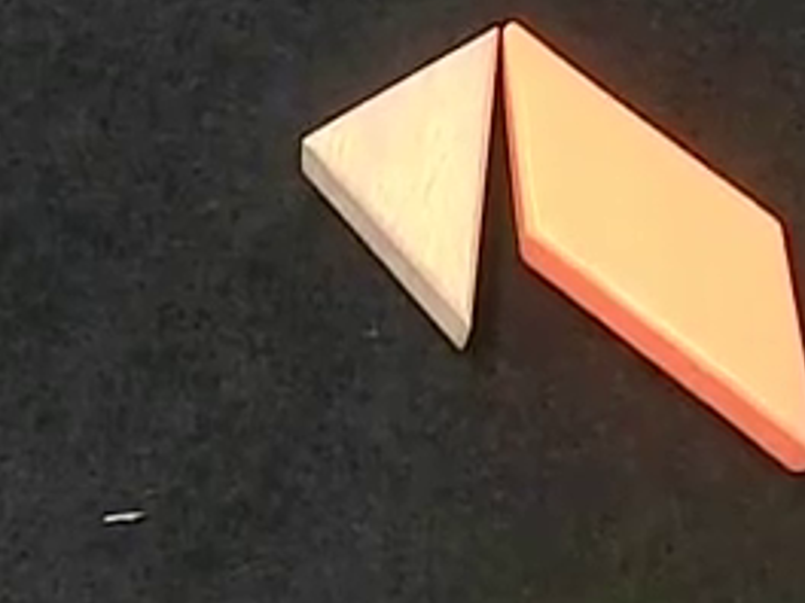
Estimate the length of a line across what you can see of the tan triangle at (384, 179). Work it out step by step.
True size ≈ 2.4 cm
Edge pixels: (306, 173), (483, 188)
Size in the image = √((483 − 306)² + (188 − 173)²) = 178 px
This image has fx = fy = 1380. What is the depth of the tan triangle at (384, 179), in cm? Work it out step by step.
Distance = focal length × true size ÷ size in the image = 1380 × 2.4 ÷ 178 = 18.6 cm
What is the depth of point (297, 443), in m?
0.179
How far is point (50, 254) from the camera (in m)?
0.185
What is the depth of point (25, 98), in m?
0.193
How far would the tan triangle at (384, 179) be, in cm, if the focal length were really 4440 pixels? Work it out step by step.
Distance = focal length × true size ÷ size in the image = 4440 × 2.4 ÷ 178 = 59.9 cm
